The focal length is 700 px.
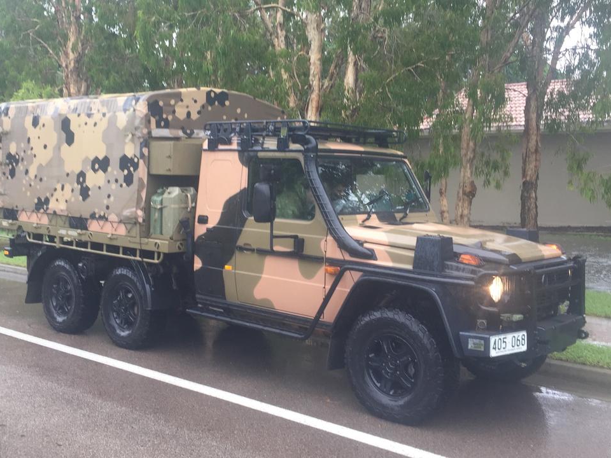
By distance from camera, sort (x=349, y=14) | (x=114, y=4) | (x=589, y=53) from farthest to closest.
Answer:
1. (x=114, y=4)
2. (x=589, y=53)
3. (x=349, y=14)

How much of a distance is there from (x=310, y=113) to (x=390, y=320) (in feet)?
17.8

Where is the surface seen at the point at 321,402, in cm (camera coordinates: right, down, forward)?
(14, 154, 621)

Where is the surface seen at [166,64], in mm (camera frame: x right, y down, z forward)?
(-2631, -3114, 13113)

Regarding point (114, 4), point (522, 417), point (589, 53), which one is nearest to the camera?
point (522, 417)

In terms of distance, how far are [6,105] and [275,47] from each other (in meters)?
4.55

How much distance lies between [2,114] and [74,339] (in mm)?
3168

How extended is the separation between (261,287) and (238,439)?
168 centimetres

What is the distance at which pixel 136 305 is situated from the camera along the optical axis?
25.3 feet

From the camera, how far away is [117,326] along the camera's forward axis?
786cm

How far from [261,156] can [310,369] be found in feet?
7.56

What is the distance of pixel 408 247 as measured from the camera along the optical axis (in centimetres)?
565

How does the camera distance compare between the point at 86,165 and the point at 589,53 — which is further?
the point at 589,53

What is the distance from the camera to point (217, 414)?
5.77 metres

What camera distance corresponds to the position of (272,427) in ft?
18.1

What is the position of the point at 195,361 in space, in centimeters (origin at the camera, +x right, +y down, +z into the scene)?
(-117, 142, 742)

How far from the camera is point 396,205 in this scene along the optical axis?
267 inches

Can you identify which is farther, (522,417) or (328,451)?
(522,417)

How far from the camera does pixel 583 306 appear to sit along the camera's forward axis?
6.18 metres

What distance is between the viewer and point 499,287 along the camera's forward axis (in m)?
5.27

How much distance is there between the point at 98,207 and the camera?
304 inches

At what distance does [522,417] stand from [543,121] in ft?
28.3

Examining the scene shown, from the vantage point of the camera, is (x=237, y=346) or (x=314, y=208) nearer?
(x=314, y=208)
